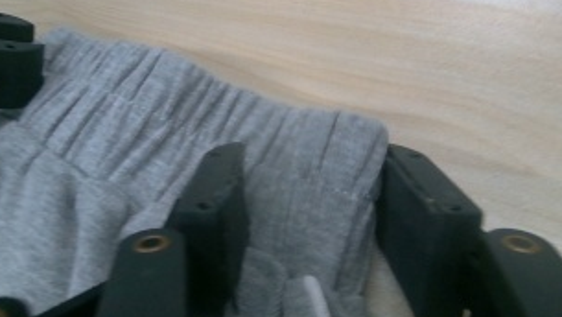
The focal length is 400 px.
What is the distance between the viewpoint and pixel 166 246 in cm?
6.6

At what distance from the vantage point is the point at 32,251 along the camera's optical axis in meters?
0.096

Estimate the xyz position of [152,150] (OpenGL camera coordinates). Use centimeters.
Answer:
(-3.6, 0.2, -11.2)

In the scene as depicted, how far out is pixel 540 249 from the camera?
0.213 feet

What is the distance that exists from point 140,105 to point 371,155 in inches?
2.76

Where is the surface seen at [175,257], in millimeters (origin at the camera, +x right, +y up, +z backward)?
(-17, -16, -64)

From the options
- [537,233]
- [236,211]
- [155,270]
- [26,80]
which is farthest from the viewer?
[26,80]

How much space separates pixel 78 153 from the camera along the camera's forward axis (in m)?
0.115

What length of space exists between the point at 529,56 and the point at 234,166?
98 mm

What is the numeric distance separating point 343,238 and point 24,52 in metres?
0.111

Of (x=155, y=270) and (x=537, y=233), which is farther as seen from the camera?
(x=537, y=233)

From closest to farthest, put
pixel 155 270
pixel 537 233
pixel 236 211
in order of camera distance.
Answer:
pixel 155 270, pixel 236 211, pixel 537 233

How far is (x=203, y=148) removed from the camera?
0.372 ft

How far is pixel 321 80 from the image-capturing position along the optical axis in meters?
0.140

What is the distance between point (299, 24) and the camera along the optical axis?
15.3 centimetres

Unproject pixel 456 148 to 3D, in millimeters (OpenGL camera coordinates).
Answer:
(51, 3, -117)

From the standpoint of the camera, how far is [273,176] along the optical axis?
0.100 m

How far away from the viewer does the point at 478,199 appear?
0.110 meters

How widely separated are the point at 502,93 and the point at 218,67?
0.326ft

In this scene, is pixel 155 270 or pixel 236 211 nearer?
pixel 155 270

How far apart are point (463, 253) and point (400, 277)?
0.017m

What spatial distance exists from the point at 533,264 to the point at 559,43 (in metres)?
0.090

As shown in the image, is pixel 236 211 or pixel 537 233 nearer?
pixel 236 211
